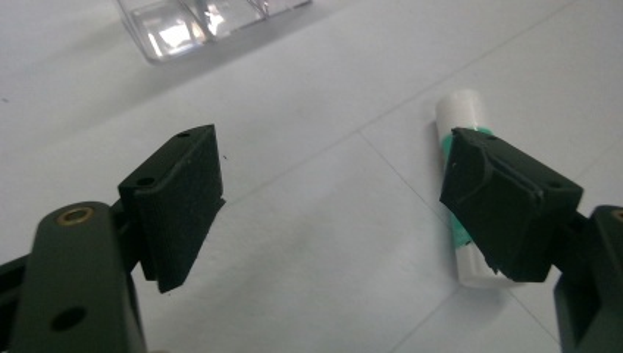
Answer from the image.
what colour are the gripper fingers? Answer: black
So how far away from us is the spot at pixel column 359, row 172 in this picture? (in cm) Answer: about 16.8 centimeters
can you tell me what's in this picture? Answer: two black gripper fingers are over a pale surface with faint lines, with a white and green cylindrical object partly behind the right finger and part of a clear plastic container at the top.
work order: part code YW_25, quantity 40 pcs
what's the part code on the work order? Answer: YW_25
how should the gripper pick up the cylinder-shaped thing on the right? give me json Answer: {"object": "cylinder-shaped item", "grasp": "close the fingers across its narrow side, near the middle", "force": "gentle", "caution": "it may roll if nudged"}
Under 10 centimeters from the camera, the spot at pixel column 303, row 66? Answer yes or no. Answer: no
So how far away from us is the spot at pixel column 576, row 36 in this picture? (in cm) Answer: about 22.8 centimeters
